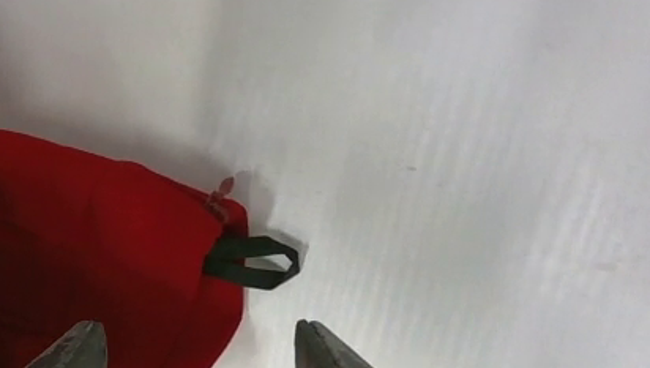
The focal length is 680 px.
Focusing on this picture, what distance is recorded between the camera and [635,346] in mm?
207

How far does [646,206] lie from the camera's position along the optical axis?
0.661ft

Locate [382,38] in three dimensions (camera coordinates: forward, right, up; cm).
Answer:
(20.9, 1.5, 4.1)

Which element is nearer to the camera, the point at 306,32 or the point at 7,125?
the point at 306,32

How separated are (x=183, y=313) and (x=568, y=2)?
14.0 cm

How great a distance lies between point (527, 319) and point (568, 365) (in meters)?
0.018

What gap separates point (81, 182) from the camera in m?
0.205

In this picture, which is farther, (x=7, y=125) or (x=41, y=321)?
(x=7, y=125)

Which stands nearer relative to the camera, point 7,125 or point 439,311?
point 439,311

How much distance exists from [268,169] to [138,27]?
6.4 centimetres

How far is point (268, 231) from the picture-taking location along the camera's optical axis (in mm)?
223

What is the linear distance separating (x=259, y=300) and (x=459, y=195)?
7.2 cm

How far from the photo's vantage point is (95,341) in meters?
0.123

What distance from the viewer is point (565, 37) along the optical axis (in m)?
0.200

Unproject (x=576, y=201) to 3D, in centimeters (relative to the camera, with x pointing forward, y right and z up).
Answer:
(20.5, 6.8, -0.6)

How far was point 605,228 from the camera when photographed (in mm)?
204

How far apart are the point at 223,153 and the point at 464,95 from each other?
0.075 metres

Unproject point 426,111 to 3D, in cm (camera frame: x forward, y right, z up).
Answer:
(20.9, 2.8, 2.0)

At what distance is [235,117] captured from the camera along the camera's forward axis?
22.1 cm

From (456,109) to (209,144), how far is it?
77mm

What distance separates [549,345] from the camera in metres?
0.211
